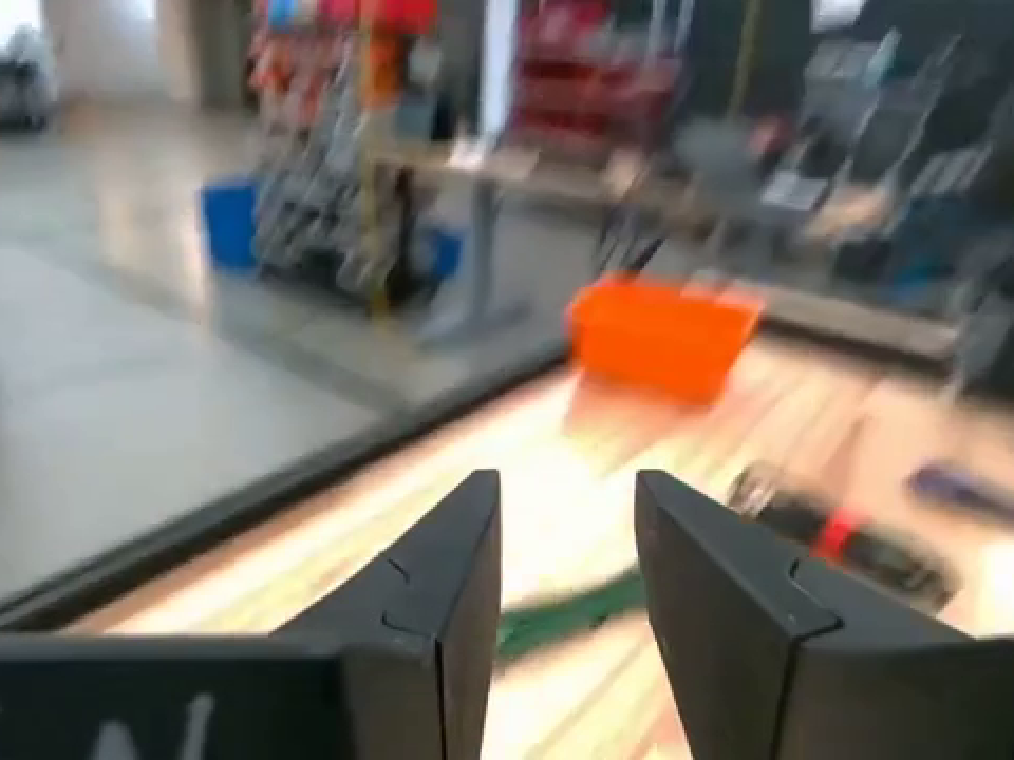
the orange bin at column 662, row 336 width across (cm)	14.5
